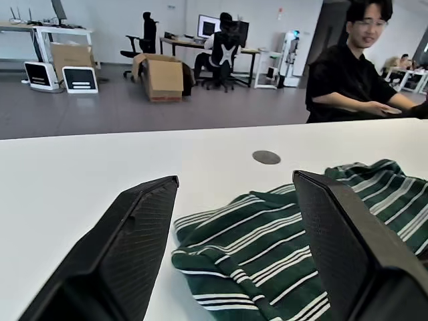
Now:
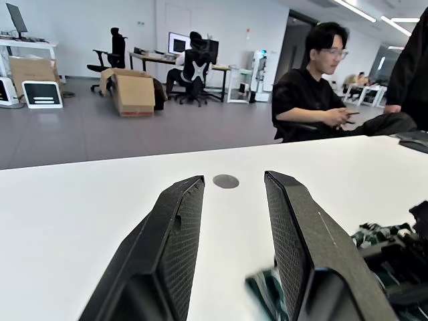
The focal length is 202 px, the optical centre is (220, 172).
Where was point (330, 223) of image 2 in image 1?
on the gripper
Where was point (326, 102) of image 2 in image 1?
[368, 84]
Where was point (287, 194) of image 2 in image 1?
on the gripper
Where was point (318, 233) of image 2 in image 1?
on the gripper
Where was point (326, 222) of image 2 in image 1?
on the gripper
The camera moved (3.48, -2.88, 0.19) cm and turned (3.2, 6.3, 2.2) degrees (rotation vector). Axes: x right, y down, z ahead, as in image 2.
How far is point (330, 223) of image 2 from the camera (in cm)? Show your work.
In image 1: it moves with the camera, so can't triangulate
Depth by eye: about 6.1 cm
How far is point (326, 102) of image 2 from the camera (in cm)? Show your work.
In image 1: (368, 84)
Lens distortion: small
Without the rotation = (368, 84) rotated by (-3.2, -6.3, -2.2) degrees = (331, 98)
Shift in x = 331 - 326 = 5 px, too small to triangulate
Depth by eye: about 115.0 cm
